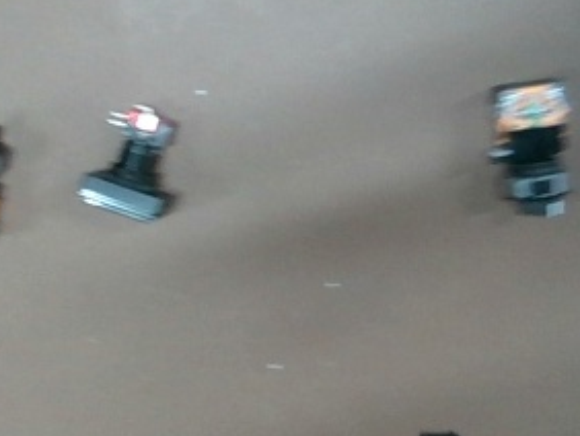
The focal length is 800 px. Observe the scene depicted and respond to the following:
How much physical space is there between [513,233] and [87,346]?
0.282 metres

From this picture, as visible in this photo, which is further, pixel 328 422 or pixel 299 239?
pixel 328 422

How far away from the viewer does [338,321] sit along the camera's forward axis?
51.3cm

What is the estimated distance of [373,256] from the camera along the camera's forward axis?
1.640ft

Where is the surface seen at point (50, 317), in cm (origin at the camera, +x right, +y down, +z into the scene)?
(-16.0, 6.6, 52.3)

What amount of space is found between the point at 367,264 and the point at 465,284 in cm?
6.1

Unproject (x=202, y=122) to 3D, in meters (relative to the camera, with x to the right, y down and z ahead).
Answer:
(-0.054, -0.059, 0.483)

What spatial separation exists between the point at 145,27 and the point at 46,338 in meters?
0.218

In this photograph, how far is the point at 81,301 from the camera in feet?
1.702

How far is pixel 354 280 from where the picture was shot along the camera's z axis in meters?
0.505

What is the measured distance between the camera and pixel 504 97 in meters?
0.453

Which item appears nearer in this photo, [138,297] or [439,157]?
[439,157]

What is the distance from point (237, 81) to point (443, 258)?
16.5 centimetres

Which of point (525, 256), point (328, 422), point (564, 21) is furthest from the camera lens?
point (328, 422)

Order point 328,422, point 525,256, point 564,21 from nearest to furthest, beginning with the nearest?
point 564,21 < point 525,256 < point 328,422

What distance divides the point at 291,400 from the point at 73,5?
0.941ft

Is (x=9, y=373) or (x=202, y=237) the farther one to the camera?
(x=9, y=373)

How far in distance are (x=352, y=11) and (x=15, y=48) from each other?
0.679ft

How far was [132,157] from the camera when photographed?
0.471 meters

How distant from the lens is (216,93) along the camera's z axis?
47.8 centimetres

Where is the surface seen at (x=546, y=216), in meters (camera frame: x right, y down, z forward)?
(0.152, -0.001, 0.488)

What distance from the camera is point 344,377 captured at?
20.59 inches

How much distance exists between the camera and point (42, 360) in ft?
1.746
